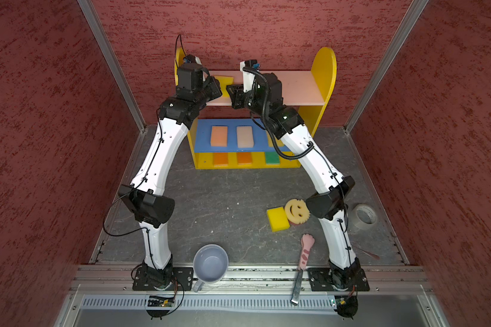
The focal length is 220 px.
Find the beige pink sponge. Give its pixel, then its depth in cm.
(245, 139), 97.5 cm
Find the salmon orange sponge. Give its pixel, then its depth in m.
(219, 134), 0.972 m
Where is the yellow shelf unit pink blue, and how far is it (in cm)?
(215, 143), 94.7 cm
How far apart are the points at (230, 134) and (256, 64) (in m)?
0.409
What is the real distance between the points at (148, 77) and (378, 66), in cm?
106.4
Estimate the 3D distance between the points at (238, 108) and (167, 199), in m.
0.342
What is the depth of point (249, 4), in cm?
78.6
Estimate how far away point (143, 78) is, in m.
1.040
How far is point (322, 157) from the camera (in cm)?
55.0
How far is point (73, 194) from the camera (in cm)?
74.3
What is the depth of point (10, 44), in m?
0.535
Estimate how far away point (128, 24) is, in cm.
85.2
